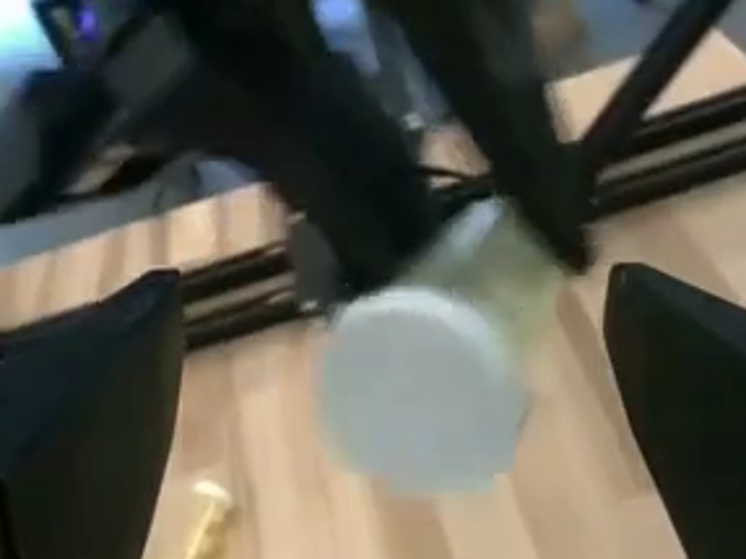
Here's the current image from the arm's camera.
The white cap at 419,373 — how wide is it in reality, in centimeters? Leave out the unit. 2.6
